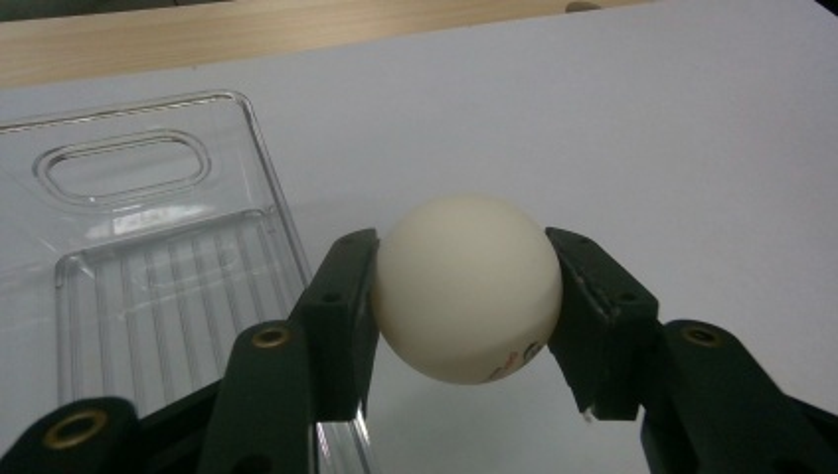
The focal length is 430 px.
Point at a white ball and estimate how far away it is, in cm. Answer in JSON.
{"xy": [467, 289], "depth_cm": 6.9}
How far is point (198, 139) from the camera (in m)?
0.172
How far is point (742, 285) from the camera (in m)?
0.240
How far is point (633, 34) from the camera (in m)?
0.364
